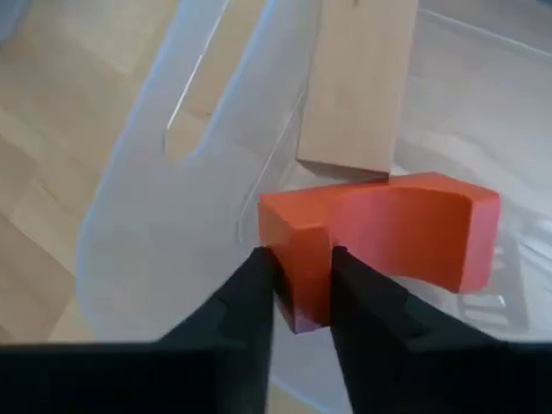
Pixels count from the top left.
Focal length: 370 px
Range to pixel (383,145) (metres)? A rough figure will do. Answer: 0.11 metres
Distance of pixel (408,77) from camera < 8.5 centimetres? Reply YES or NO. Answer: NO
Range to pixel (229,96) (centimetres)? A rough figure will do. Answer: 16 centimetres
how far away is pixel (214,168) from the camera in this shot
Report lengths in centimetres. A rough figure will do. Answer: 16 centimetres
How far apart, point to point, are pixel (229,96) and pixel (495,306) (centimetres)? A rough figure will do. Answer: 13 centimetres
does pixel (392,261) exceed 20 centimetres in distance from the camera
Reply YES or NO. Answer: NO
